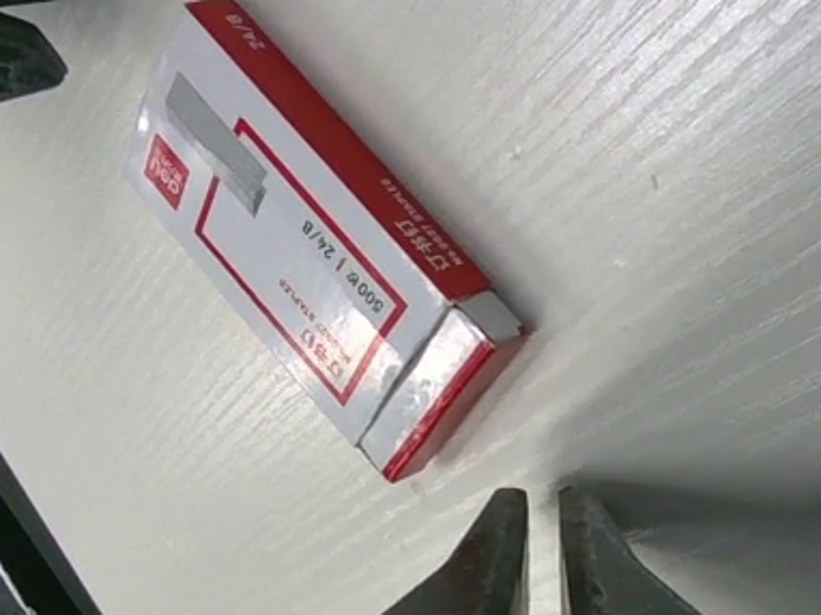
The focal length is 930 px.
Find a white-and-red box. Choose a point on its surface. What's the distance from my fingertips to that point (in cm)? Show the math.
Where the fingertips would meet: pixel (542, 503), depth ≈ 15.0 cm
White-and-red box: pixel (319, 246), depth ≈ 14.9 cm
Ahead = object depth − fingertip depth = 14.9 − 15.0 = -0.1 cm
Right of the fingertips ≈ -3.6 cm
Down from the fingertips ≈ -4.1 cm
Distance = √(ahead² + right² + down²) = √((-0.1)² + (-3.6)² + (-4.1)²) = 5.5 cm
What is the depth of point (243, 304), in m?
0.164
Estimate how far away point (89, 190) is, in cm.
19.8
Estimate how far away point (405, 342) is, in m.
0.145
